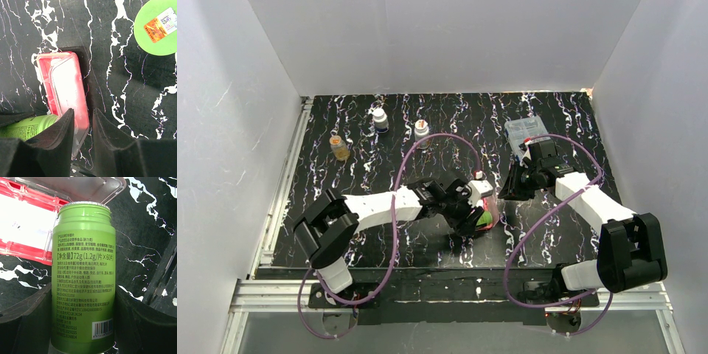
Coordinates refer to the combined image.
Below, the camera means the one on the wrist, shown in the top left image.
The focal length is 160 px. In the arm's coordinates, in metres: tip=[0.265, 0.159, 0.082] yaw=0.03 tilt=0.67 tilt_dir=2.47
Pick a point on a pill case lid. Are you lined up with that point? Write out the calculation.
Pill case lid: at (70, 89)
Where the gripper would land, going straight down: (111, 83)
Error right in the picture ≈ -0.042 m
Error up in the picture ≈ -0.005 m
Picture right, in the arm's axes = (cos(yaw), sin(yaw)) = (cos(0.03), sin(0.03)) = (1.000, 0.030)
Picture up, in the arm's axes = (-sin(yaw), cos(yaw)) = (-0.030, 1.000)
Move = error right × picture right + error up × picture up = -0.042 × (1.000, 0.030) + (-0.005) × (-0.030, 1.000) = (-0.042, -0.006) m
New position = tip + move = (0.265, 0.159) + (-0.042, -0.006) = (0.223, 0.153) m
Distance to move = √((-0.042)² + (-0.006)²) = 0.042 m
Lined up (within 0.02 m)? 0.042 ≥ 0.02, so no
